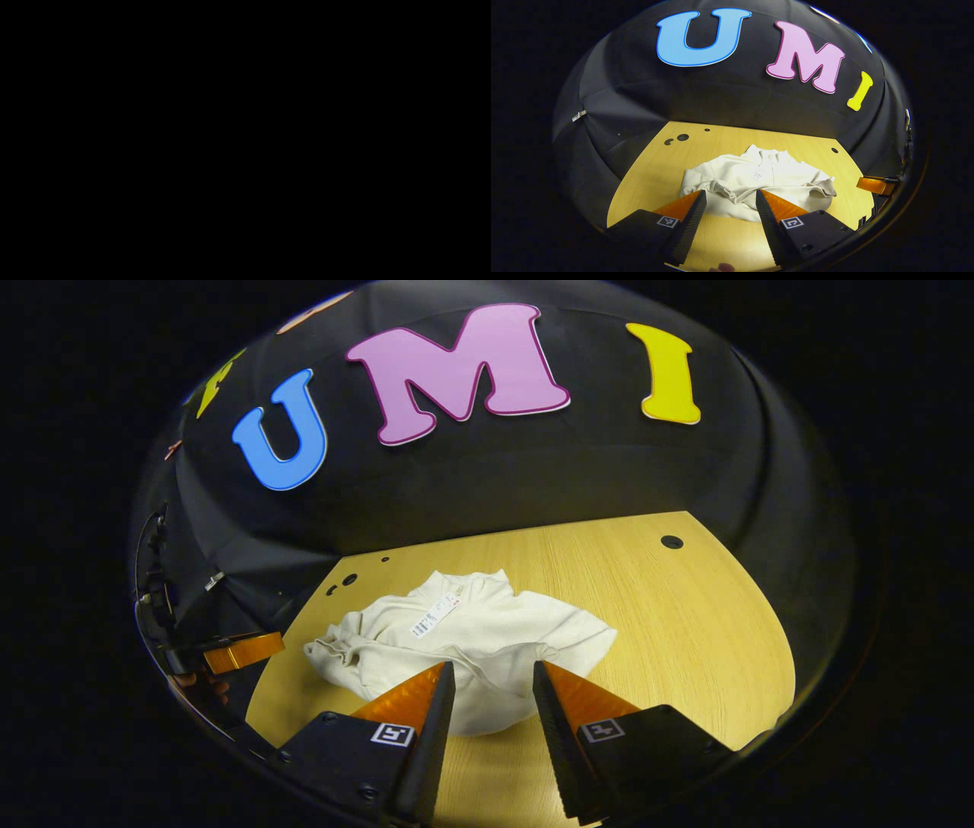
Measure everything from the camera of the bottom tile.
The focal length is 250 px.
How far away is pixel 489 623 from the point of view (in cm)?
40.0

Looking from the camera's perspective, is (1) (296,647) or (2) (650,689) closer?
(2) (650,689)

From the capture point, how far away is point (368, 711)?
0.081 m

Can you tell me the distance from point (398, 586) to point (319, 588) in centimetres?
33.7

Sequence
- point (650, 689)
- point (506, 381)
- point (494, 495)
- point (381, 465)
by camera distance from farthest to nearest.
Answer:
point (494, 495)
point (381, 465)
point (506, 381)
point (650, 689)

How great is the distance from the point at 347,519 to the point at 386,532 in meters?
0.110

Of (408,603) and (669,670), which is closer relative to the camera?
(669,670)

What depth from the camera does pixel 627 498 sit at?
510 millimetres

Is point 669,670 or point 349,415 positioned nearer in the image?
point 669,670

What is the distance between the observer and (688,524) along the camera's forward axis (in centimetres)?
47.7

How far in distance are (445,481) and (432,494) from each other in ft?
0.168

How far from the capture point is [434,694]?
10.6cm

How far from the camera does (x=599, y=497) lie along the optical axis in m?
0.515

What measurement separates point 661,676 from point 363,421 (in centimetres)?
66.9

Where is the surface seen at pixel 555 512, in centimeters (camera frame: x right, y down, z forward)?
(16.2, -12.8, 56.3)

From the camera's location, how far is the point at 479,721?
0.769 ft

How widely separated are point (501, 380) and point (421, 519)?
40.1 cm

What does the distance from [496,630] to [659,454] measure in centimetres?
52.4

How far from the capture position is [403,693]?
0.347ft

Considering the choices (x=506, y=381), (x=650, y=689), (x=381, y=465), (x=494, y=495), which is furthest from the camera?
(x=494, y=495)

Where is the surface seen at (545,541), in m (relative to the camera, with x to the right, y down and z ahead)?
(0.135, -0.053, 0.567)

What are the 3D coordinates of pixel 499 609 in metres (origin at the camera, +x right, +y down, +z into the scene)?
(0.020, 0.098, 0.421)

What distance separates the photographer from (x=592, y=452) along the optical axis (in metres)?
0.404
